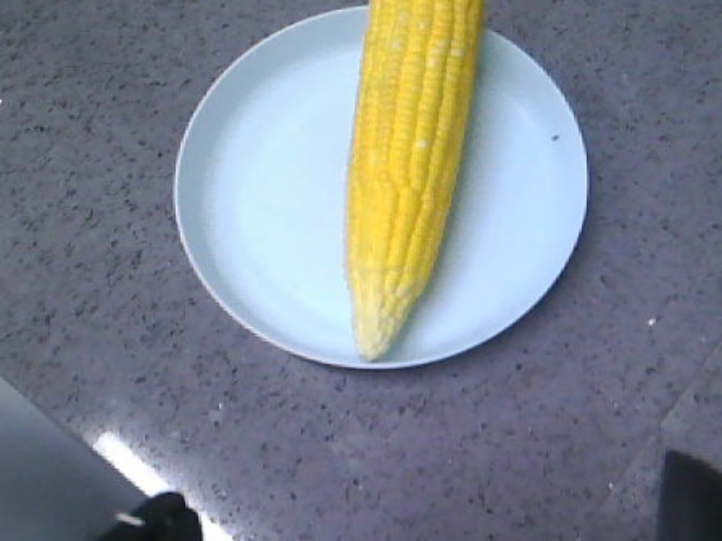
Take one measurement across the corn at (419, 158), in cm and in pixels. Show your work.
Actual size ≈ 4.7 cm
Edges: (351, 149), (459, 164)
Size in the image = √((459 − 351)² + (164 − 149)²) = 109 px
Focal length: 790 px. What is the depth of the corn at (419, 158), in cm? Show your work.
Distance = focal length × actual size / size in the image = 790 × 4.7 / 109 = 34.1 cm
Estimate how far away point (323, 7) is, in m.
0.413
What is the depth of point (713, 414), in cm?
33.9
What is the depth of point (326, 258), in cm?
36.5
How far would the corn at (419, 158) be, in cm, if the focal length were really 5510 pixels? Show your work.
Distance = focal length × actual size / size in the image = 5510 × 4.7 / 109 = 237.6 cm
